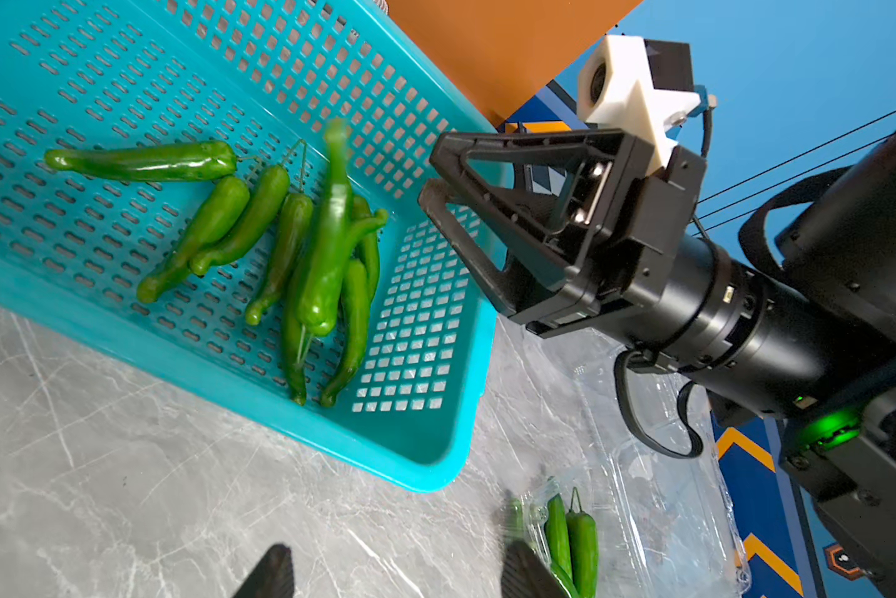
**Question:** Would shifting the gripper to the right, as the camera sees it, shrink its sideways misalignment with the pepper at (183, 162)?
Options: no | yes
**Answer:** no

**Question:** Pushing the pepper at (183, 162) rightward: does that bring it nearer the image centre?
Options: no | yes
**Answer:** yes

